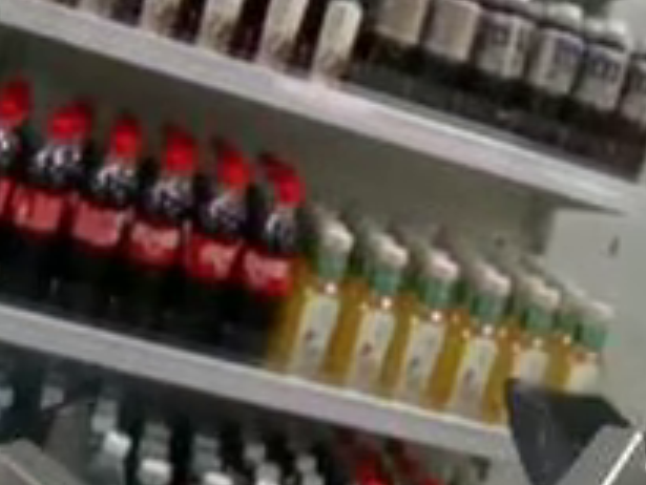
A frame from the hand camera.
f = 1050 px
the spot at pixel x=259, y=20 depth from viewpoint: 130 cm
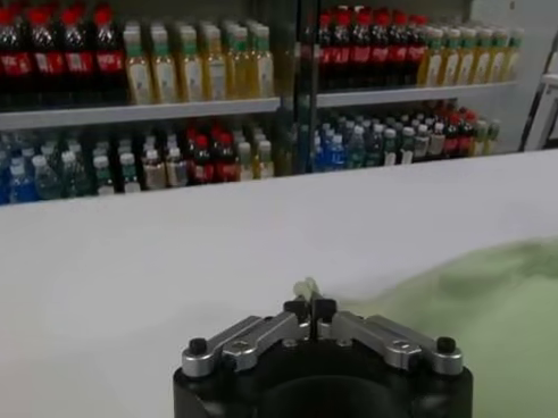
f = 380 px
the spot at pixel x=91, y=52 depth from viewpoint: 100 cm
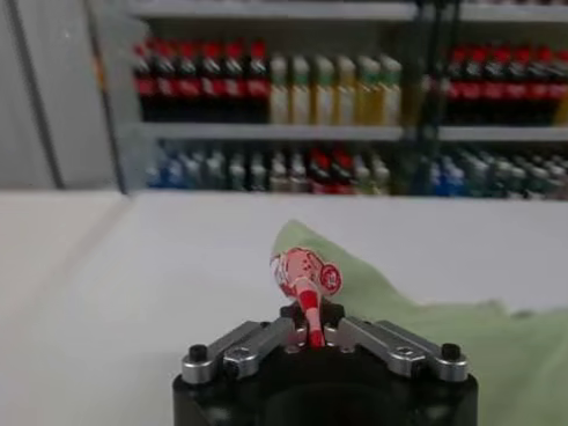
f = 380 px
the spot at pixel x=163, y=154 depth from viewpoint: 146 cm
